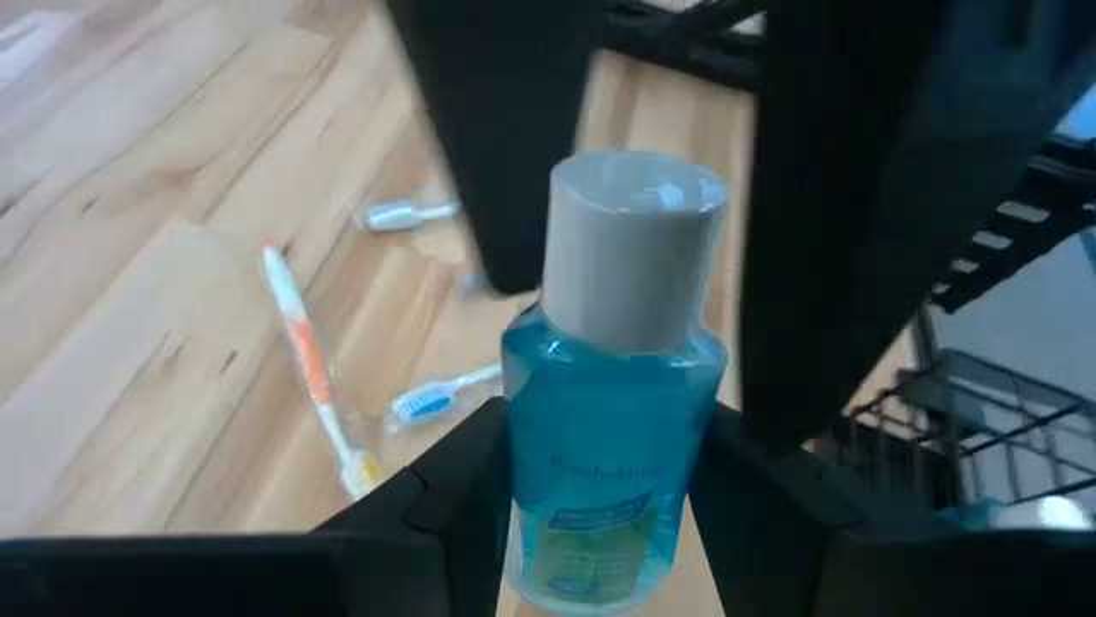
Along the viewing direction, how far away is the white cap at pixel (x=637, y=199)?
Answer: Around 6.8 centimetres.
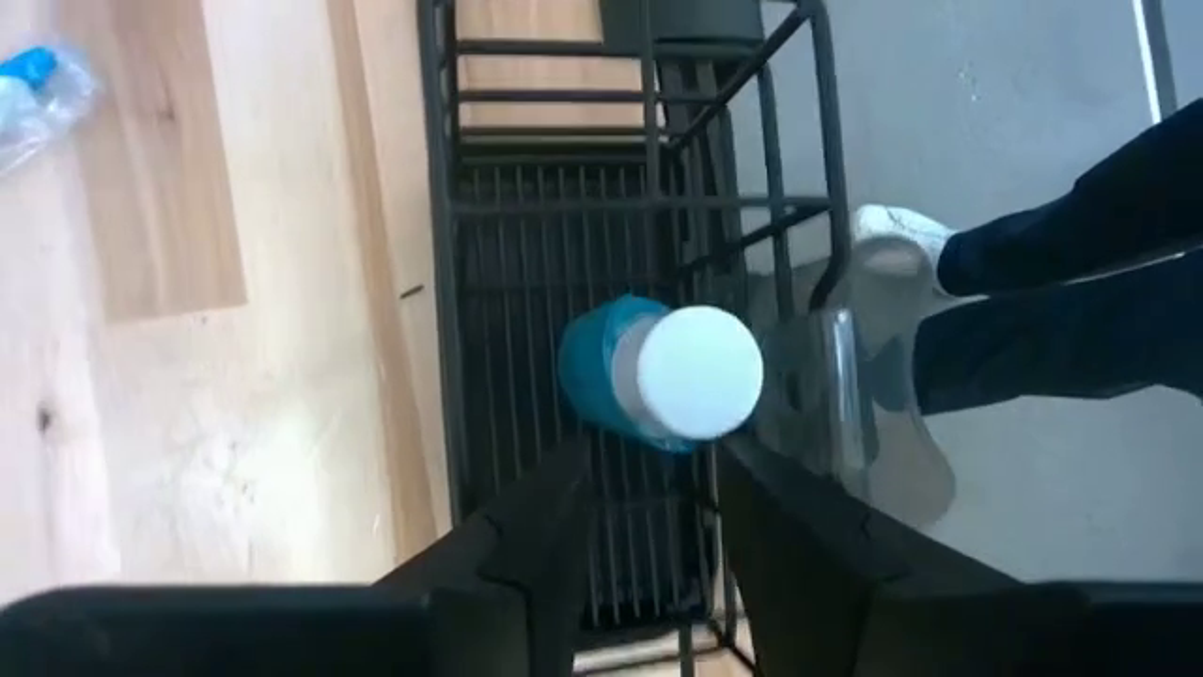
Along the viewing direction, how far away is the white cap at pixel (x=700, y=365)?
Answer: Around 9.7 centimetres.
